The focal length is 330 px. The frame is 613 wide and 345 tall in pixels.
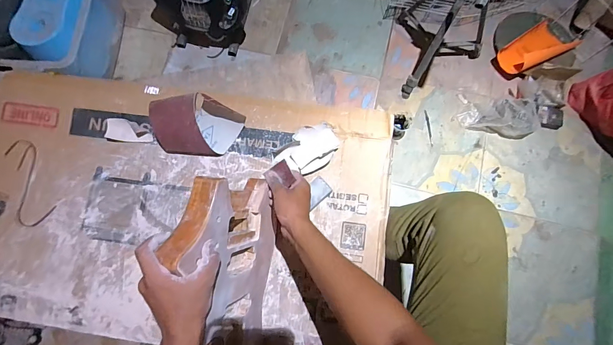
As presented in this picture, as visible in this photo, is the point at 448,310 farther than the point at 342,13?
No

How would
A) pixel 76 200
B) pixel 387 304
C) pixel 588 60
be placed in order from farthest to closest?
pixel 588 60, pixel 76 200, pixel 387 304

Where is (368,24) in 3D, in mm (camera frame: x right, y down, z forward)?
(235, -559, 1253)

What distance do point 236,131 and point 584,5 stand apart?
1307 mm

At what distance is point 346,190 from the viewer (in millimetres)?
688

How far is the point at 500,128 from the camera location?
1087 mm

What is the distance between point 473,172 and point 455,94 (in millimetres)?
286

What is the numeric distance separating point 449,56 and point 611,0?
50.2cm

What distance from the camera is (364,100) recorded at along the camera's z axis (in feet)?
3.90

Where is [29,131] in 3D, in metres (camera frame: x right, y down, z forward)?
(-0.609, -0.090, 0.726)

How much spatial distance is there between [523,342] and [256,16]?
143.0cm

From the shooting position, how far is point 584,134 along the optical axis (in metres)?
1.13

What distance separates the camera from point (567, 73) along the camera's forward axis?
108.3cm

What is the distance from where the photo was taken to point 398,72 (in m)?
1.21

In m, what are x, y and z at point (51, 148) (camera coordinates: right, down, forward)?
(-0.560, -0.052, 0.725)

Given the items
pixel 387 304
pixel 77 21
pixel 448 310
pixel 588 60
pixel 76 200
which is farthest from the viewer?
pixel 588 60

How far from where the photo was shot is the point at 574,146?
3.704 feet

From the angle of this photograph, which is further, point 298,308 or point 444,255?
point 298,308

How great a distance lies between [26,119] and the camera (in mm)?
731

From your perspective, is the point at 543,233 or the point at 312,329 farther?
the point at 543,233

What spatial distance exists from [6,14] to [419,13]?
135.0cm

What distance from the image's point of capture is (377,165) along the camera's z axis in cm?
68.9

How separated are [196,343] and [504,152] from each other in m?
1.12
